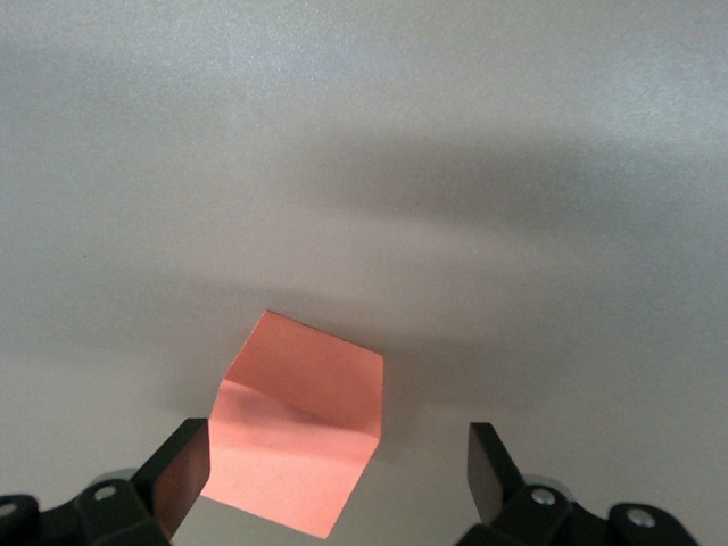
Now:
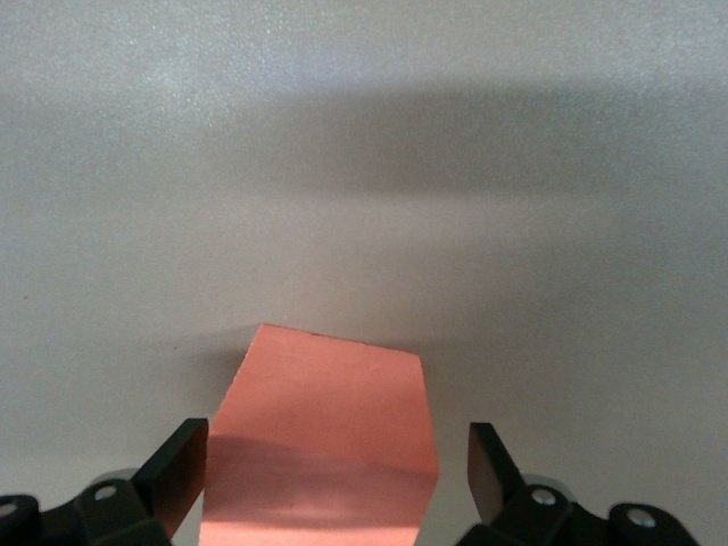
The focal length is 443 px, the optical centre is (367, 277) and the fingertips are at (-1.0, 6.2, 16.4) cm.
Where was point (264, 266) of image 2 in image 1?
[276, 261]
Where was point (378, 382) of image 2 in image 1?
[348, 368]
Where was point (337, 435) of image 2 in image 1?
[311, 399]
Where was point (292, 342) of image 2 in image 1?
[288, 328]
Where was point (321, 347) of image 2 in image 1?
[309, 336]
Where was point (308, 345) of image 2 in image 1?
[300, 332]
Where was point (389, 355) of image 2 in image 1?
[359, 351]
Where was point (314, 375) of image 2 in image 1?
[301, 355]
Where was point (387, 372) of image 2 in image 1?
[355, 363]
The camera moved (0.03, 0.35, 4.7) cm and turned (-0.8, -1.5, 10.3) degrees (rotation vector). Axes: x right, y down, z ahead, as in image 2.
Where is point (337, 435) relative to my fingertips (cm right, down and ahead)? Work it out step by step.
In image 1: (311, 399)
Lens distortion: small
Corrected for the turn = (311, 399) rotated by (0.8, 1.5, -10.3) degrees = (345, 399)
Parallax in y = 399 - 435 = -36 px
Pixels from centre = 399 - 277 = 122 px
Depth = (focal length * move down - pixels from centre * move ahead) / parallax = (443 * 0.35 - 122 * 4.7) / (-36) = (155.05 - 573.4) / (-36) = -418.35 / (-36) = 11.6 cm
Right of the camera = (x - centre x) * depth / focal length = (337 - 367) * 11.6 / 443 = -0.8 cm
Down from the camera = (y - centre y) * depth / focal length = (435 - 277) * 11.6 / 443 = 4.1 cm
Offset = (right, down, depth) - fingertips = (-0.8, 4.1, 11.6) - (-1.0, 6.2, 16.4) = (0.2, -2.1, -4.8) cm
Between the fingers? no
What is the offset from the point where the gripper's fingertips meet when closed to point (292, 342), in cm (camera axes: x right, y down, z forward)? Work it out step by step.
In image 1: (288, 328)
Lens distortion: small
Corrected for the turn = (288, 328) rotated by (0.8, 1.5, -10.3) degrees = (310, 334)
Parallax in x = 310 - 292 = 18 px
Pixels from centre = 310 - 367 = -57 px
Depth = (focal length * move right - pixels from centre * move ahead) / parallax = (443 * 0.03 - (-57) * 4.7) / 18 = (13.29 - (-267.9)) / 18 = 281.19 / 18 = 15.6 cm
Right of the camera = (x - centre x) * depth / focal length = (292 - 367) * 15.6 / 443 = -2.6 cm
Down from the camera = (y - centre y) * depth / focal length = (342 - 277) * 15.6 / 443 = 2.3 cm
Offset = (right, down, depth) - fingertips = (-2.6, 2.3, 15.6) - (-1.0, 6.2, 16.4) = (-1.6, -3.9, -0.8) cm
Between the fingers? no
